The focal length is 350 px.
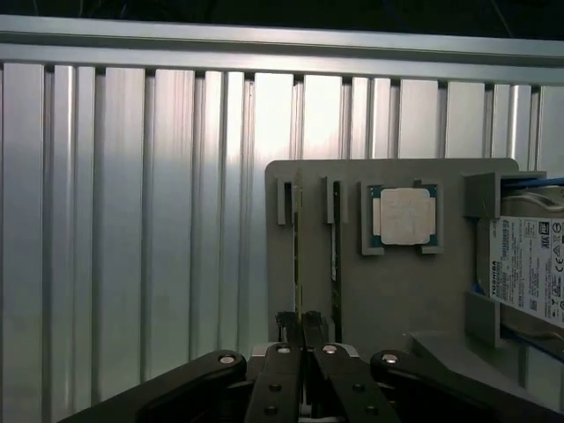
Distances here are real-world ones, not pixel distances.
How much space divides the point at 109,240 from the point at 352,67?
0.243m

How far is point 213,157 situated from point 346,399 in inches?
9.13

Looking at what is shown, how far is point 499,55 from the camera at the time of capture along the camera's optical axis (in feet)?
0.935

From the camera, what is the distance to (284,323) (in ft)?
0.474

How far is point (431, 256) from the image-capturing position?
0.279 meters

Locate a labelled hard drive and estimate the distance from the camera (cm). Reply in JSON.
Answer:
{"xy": [527, 269], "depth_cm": 21.9}

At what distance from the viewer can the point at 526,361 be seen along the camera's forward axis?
11.58 inches

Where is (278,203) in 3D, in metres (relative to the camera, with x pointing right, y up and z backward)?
(-0.002, 0.009, -0.259)

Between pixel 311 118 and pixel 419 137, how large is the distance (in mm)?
90

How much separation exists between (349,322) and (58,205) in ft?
0.827

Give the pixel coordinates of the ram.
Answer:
(298, 247)

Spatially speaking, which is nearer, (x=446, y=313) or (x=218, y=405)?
(x=218, y=405)

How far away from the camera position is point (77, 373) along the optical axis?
28.0cm

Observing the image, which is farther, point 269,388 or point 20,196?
point 20,196

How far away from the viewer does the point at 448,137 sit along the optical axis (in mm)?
286

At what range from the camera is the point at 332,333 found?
26.4 cm

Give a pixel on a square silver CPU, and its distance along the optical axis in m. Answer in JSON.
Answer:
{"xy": [404, 217], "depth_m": 0.265}

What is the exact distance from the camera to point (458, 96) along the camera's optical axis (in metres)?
0.286

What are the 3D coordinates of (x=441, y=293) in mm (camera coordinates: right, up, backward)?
(131, -63, -280)

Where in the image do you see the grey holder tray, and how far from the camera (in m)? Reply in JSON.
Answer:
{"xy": [388, 290], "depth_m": 0.278}
